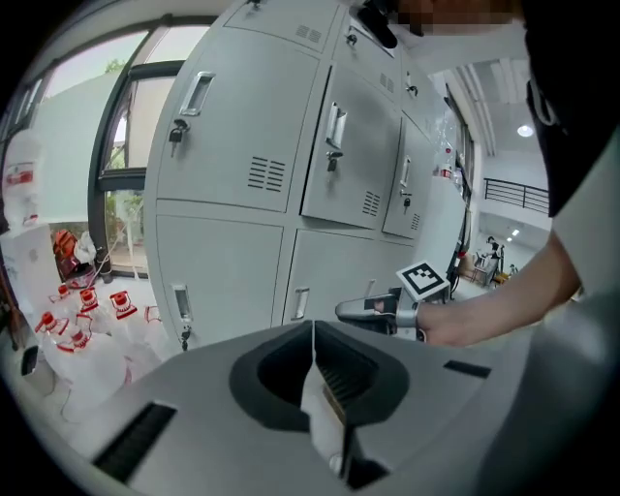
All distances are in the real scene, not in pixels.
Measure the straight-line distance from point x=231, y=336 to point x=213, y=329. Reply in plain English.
~52mm
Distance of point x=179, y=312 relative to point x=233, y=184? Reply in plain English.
Close to 320mm.
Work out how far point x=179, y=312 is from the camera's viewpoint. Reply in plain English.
It's roughly 261mm from the lens.
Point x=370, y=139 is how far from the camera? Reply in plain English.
Maybe 329mm.
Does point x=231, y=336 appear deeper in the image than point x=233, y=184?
yes
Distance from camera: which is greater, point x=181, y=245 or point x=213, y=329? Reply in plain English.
The more distant is point x=213, y=329.
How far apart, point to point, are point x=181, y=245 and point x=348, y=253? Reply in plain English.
Best guess: 406mm.
